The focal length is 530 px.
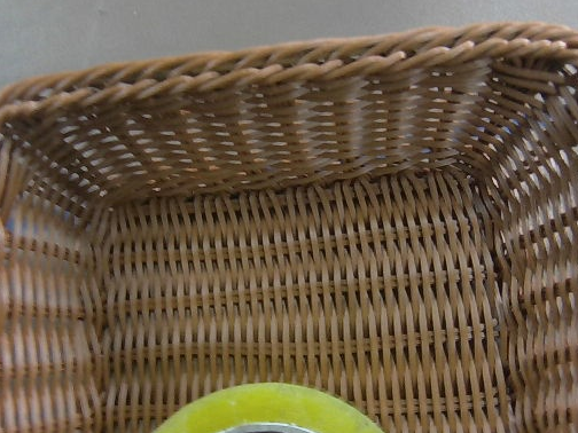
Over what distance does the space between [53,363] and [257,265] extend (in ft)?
0.299

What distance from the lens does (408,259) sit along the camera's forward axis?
22.7 cm

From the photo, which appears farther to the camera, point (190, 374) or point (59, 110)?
point (190, 374)

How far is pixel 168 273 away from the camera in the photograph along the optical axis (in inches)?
9.40

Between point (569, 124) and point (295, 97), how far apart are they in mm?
98

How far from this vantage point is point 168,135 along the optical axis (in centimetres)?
21.7

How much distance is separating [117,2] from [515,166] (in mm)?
219

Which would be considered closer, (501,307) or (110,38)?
(501,307)

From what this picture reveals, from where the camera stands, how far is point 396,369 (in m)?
0.218

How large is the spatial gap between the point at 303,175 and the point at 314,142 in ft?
0.067

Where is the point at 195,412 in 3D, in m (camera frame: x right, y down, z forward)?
(-0.031, 0.066, 0.176)

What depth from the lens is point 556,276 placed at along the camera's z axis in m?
0.194

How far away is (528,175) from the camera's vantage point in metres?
0.208

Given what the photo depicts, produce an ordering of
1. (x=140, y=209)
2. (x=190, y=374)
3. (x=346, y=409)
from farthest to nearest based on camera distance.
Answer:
(x=140, y=209) > (x=190, y=374) > (x=346, y=409)

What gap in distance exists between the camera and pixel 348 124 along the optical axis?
0.213 m

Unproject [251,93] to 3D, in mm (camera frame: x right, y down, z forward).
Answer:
(-14, -46, 199)

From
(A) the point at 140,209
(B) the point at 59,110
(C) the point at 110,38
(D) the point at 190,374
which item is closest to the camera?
(B) the point at 59,110

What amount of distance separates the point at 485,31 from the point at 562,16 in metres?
0.109

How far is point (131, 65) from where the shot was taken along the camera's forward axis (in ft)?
0.656

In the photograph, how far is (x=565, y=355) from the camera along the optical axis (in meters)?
0.186

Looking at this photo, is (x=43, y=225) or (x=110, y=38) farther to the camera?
(x=110, y=38)

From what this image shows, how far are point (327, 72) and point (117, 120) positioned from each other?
8.3 centimetres

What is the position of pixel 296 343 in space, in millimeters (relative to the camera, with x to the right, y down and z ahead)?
(3, 54, 224)
